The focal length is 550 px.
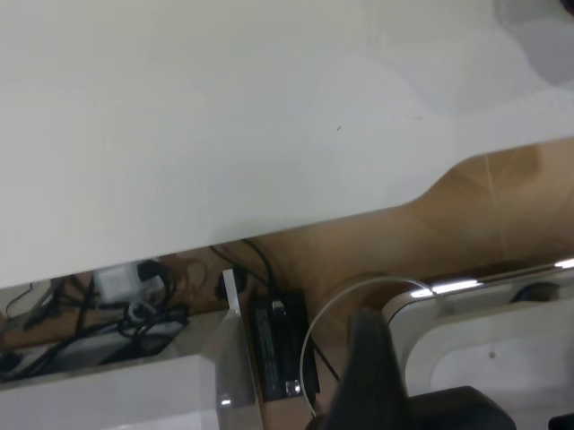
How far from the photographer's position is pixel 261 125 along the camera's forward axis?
41.6 centimetres

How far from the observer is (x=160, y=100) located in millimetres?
418

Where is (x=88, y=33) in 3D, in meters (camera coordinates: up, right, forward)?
(0.142, -0.154, 0.419)

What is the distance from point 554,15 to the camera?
403 mm

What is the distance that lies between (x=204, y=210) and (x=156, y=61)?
118mm

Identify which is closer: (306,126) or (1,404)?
(306,126)

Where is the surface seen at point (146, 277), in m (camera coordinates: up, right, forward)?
(-0.109, -0.285, 1.073)

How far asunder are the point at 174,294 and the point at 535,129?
85.7cm

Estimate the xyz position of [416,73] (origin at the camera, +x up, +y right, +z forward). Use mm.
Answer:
(110, 92, 410)

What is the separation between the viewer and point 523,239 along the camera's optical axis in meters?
1.138

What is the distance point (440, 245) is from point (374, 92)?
0.779 m

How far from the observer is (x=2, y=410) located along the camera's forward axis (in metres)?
0.662

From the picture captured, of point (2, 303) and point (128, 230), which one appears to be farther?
point (2, 303)

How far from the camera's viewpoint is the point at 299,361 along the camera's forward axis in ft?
3.615

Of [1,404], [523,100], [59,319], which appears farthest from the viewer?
[59,319]

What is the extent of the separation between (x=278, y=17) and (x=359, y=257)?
77.5 cm

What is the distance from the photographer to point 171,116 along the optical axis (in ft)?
1.372

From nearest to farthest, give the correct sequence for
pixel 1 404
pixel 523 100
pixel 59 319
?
pixel 523 100 < pixel 1 404 < pixel 59 319

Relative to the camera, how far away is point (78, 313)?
1.105 meters

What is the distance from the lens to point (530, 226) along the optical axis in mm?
1136

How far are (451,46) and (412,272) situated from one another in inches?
30.66

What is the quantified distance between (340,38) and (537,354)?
52.5 centimetres
